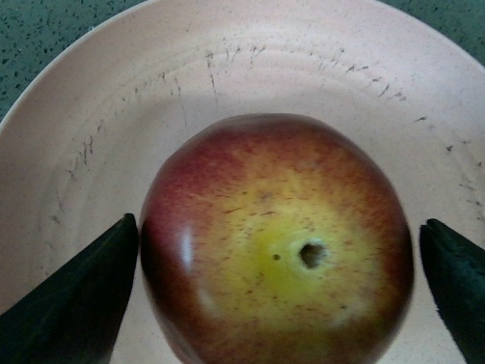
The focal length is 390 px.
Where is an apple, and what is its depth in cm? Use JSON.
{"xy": [276, 250], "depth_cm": 8.4}
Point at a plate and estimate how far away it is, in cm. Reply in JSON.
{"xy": [203, 54], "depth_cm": 17.5}
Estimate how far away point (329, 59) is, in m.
0.184
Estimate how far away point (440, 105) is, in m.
0.176
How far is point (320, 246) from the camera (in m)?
0.085
